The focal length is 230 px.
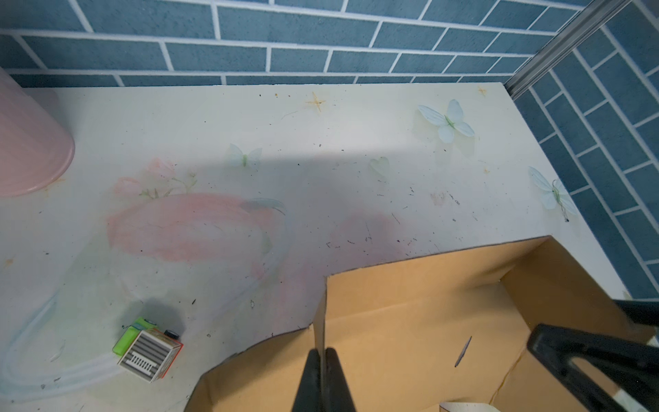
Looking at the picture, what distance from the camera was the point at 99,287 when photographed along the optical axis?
0.220 metres

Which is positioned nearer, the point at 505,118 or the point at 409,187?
the point at 409,187

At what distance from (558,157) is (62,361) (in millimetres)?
853

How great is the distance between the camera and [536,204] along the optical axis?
0.419 m

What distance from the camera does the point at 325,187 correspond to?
1.043 ft

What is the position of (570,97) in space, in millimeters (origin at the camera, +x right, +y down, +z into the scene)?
(520, -248, 482)

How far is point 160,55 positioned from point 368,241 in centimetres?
34.0

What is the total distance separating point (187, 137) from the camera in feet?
0.955

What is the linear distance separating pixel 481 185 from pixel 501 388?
0.979ft

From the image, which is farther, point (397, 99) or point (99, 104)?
point (397, 99)

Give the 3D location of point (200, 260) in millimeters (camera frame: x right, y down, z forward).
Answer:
(-129, 35, 249)

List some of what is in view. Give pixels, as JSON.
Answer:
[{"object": "paper box", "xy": [410, 321]}]

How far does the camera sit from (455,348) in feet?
0.612

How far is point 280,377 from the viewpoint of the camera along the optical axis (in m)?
0.144

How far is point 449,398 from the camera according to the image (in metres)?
0.210

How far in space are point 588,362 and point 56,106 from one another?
0.486m

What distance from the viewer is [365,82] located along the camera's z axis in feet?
1.379

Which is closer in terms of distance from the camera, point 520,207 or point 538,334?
point 538,334
